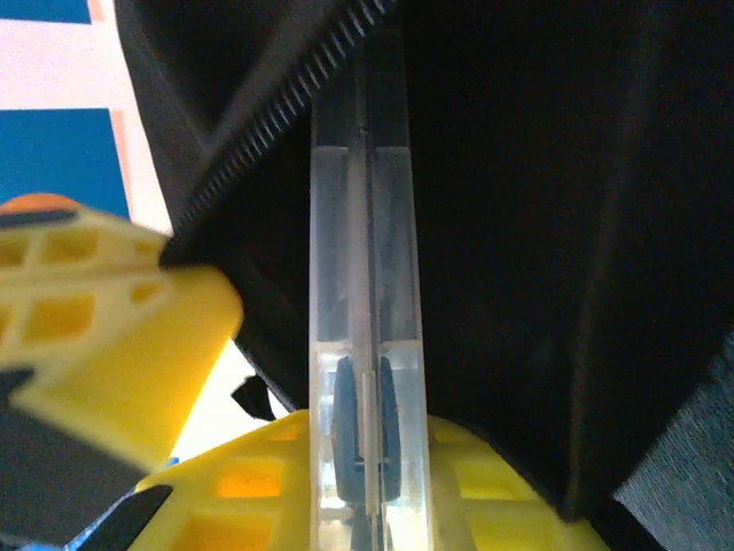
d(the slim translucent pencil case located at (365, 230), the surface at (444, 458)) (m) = 0.04
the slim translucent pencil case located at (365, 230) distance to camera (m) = 0.08
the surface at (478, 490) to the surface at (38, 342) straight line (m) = 0.08
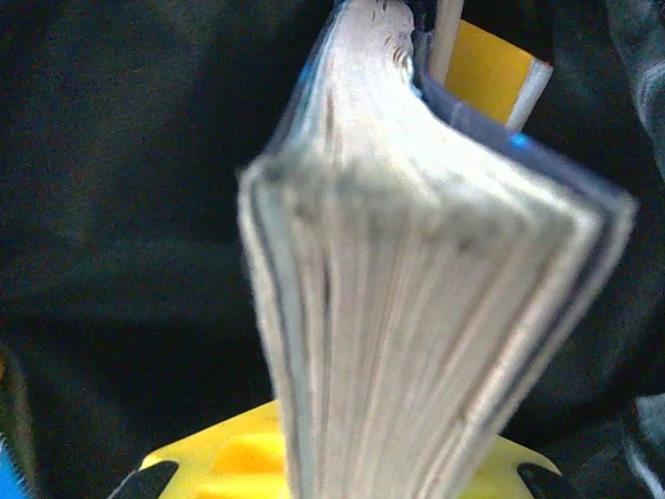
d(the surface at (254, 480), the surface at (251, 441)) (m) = 0.01
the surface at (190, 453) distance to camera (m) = 0.07
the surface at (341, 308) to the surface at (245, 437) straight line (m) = 0.04
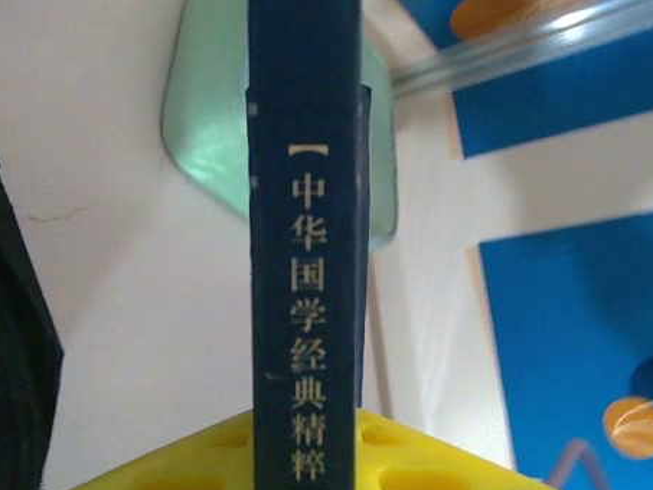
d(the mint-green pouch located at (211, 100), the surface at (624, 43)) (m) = 0.52
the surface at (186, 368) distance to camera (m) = 0.41
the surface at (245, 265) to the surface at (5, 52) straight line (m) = 0.25
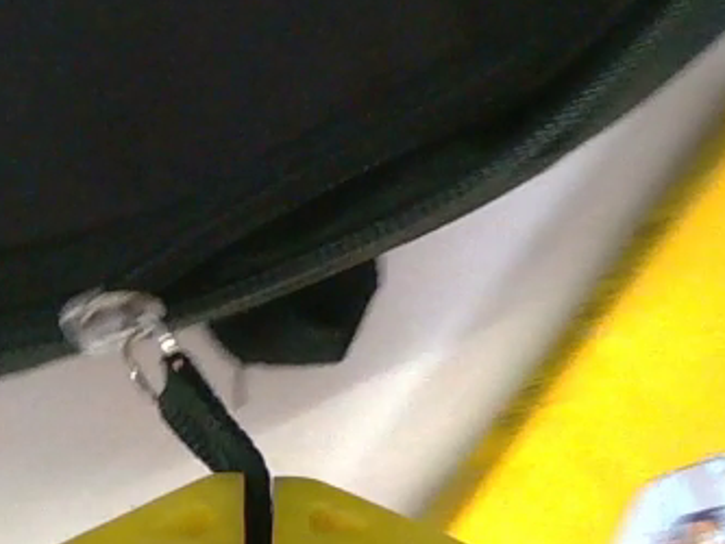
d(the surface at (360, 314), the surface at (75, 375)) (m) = 0.07
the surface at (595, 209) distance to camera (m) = 0.20
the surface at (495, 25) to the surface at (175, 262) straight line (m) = 0.08
